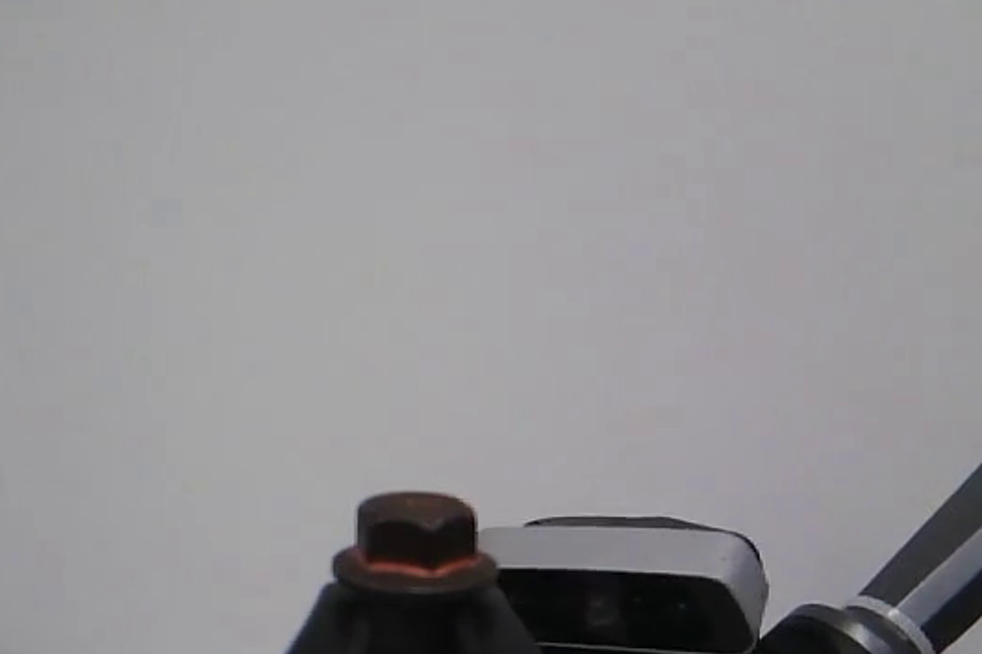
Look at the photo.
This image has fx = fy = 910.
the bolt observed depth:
10.5 cm
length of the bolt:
1.4 cm
